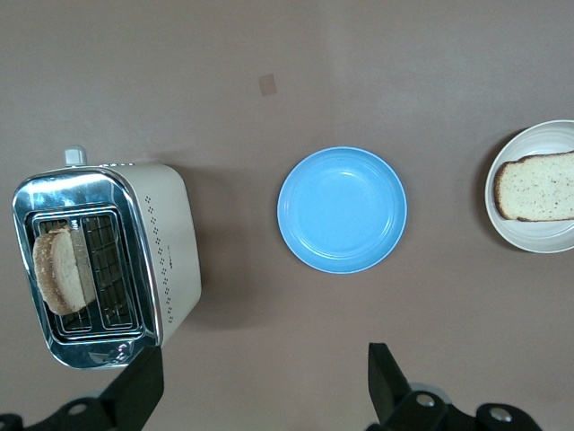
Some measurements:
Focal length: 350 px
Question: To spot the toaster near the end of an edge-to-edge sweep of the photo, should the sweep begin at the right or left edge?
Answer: right

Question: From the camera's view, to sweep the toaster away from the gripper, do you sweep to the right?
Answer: no

